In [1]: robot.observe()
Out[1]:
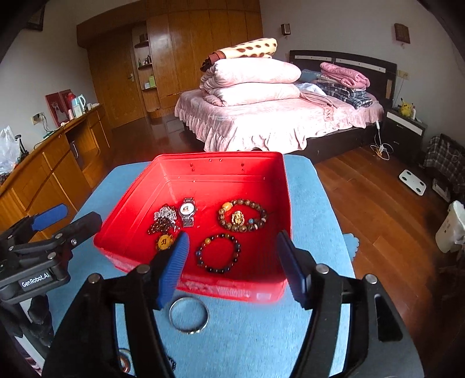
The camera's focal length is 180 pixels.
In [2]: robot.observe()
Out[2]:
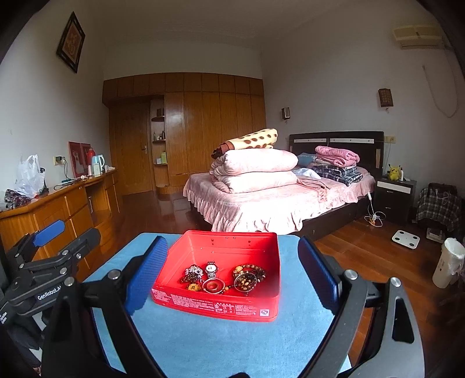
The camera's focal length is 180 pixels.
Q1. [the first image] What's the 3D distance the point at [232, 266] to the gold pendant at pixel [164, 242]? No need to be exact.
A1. It's about 0.11 metres.

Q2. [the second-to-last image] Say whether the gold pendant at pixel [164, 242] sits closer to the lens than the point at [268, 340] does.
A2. No

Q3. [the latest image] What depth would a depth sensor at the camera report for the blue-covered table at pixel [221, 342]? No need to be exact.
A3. Close to 0.21 metres.

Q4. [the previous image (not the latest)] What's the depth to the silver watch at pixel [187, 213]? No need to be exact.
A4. Close to 0.28 metres.

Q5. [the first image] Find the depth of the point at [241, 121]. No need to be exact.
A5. It's roughly 0.88 metres from the lens.

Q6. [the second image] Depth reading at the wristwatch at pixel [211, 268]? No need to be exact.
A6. About 0.39 metres from the camera.

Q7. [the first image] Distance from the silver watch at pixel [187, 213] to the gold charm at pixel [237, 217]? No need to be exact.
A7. About 0.08 metres, straight-line.

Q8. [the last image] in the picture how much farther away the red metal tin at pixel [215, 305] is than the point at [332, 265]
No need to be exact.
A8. Close to 0.17 metres.

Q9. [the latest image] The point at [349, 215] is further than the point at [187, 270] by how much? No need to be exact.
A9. Something like 1.16 metres.

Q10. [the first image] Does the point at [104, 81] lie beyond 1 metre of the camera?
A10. Yes

